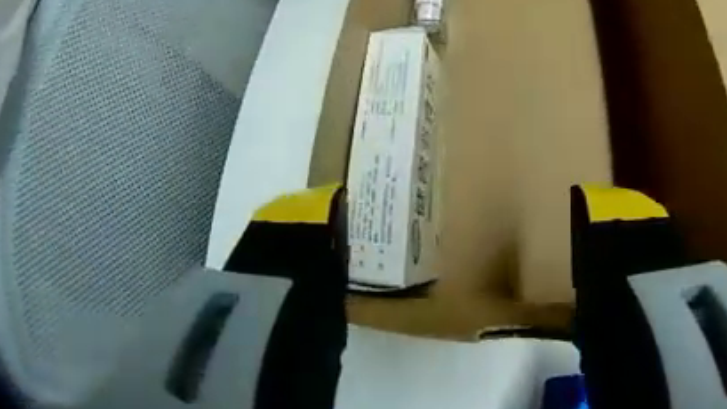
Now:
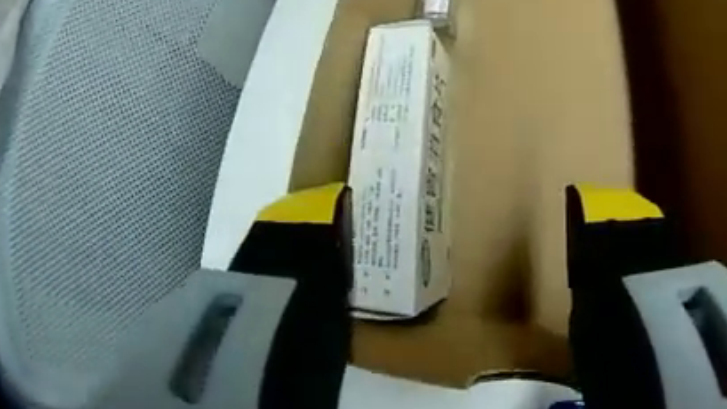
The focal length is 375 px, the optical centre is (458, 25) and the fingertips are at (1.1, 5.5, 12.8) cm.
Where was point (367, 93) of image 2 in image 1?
[367, 89]
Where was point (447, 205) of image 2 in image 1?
[436, 192]
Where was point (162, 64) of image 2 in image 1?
[166, 68]
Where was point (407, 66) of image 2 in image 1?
[403, 67]
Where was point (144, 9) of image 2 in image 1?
[147, 13]
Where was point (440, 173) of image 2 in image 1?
[431, 163]
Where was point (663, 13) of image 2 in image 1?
[635, 20]
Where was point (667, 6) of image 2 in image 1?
[638, 14]
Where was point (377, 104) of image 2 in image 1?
[376, 99]
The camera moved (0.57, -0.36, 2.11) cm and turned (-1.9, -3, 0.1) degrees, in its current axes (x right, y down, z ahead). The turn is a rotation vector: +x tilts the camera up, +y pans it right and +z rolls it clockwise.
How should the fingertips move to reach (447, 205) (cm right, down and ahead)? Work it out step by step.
Same point in image 1: (436, 192)
Lens distortion: significant, but it mostly cancels in the depth
Without the rotation = (436, 192) rotated by (1.9, 3, -0.1) degrees = (456, 177)
Shift in y = 177 - 205 = -28 px
Pixels from centre = 177 - 25 = 152 px
Depth = (focal length × move down - pixels from centre × move ahead) / shift = (375 × (-0.36) - 152 × 2.11) / (-28) = (-135 - 320.72) / (-28) = -455.72 / (-28) = 16.3 cm
Right of the camera ≈ -0.5 cm
Down from the camera ≈ 8.5 cm
Offset = (right, down, depth) - fingertips = (-0.5, 8.5, 16.3) - (1.1, 5.5, 12.8) = (-1.6, 3.0, 3.5) cm
If I closed now, would that point be between the fingertips? no
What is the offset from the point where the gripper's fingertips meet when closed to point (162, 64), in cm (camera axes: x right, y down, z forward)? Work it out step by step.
Same point in image 1: (166, 68)
Lens distortion: too large to triangulate
Depth by eye ≈ 22.2 cm
Right of the camera ≈ -22.9 cm
Down from the camera ≈ 3.0 cm
Offset = (right, down, depth) - fingertips = (-22.9, 3.0, 22.2) - (1.1, 5.5, 12.8) = (-24.0, -2.5, 9.4) cm
If I closed now, would that point be between the fingertips? no
